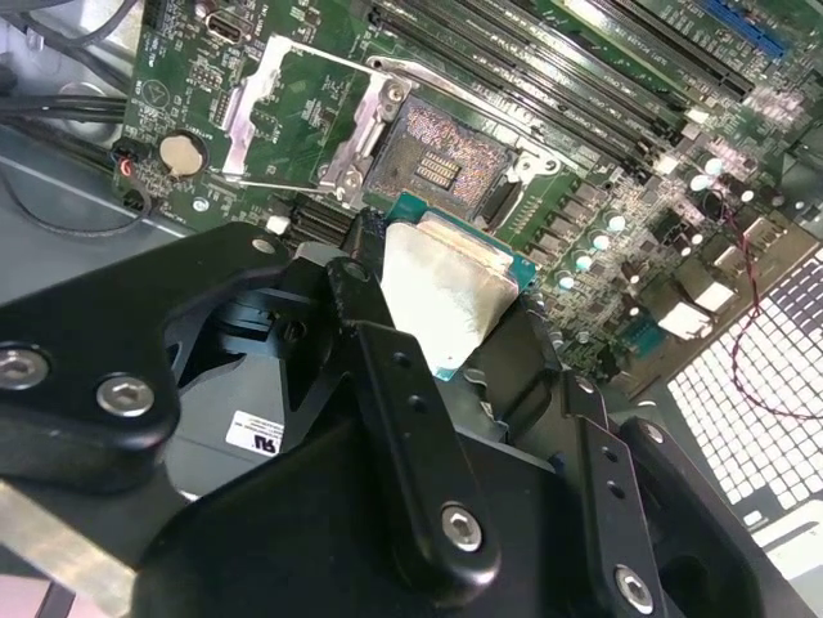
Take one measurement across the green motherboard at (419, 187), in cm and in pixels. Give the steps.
Physical size ~ 31.7 cm
Edges: (148, 187), (781, 187)
Size in the image = 781 - 148 = 633 px
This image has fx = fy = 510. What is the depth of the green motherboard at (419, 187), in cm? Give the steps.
Depth = focal length * physical size / size in the image = 510 * 31.7 / 633 = 25.5 cm
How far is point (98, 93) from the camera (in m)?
0.248
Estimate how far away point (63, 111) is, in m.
0.245
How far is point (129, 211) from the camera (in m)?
0.260
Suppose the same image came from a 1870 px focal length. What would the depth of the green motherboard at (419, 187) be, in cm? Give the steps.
Depth = focal length * physical size / size in the image = 1870 * 31.7 / 633 = 93.6 cm
